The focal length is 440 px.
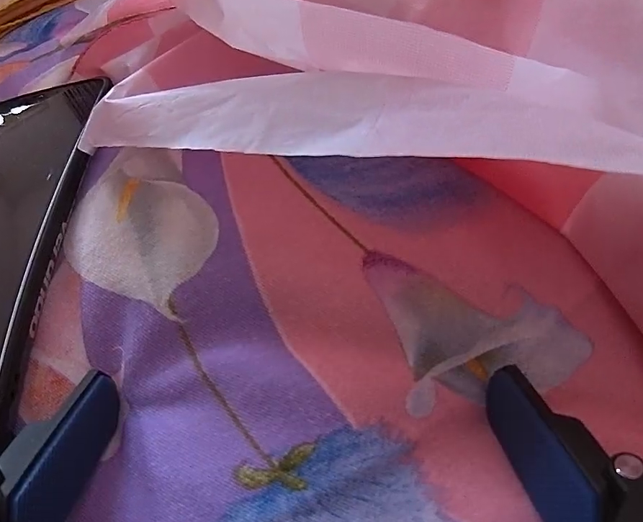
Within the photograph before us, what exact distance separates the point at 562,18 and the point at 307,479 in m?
0.133

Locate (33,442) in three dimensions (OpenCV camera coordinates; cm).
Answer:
(-5.7, 3.7, 7.1)

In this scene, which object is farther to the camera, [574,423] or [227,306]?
[227,306]

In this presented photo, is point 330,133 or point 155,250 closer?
point 330,133

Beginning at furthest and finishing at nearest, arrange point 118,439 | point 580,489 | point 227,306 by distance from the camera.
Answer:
point 227,306 > point 118,439 > point 580,489

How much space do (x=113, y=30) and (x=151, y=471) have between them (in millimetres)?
211

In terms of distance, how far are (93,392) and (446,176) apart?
4.97 inches

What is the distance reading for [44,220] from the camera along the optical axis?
0.127m

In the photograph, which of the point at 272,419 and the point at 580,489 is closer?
the point at 580,489

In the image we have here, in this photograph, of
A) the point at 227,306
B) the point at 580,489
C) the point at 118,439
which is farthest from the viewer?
the point at 227,306

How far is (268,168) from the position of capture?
0.480 feet

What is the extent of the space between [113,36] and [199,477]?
0.685 feet

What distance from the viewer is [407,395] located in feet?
0.337

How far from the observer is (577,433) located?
0.251ft

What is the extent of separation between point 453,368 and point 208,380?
2.40 inches

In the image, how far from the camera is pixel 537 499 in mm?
78

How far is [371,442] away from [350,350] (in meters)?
0.024

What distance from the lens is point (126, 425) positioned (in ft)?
0.317

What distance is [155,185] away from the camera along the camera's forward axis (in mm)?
142

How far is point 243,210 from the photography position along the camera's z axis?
0.445 feet

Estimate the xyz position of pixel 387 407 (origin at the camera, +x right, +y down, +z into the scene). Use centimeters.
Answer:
(1.6, 3.5, 10.1)

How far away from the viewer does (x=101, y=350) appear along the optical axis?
0.109 metres

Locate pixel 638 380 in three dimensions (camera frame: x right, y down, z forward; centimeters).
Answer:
(9.1, 3.4, 10.1)
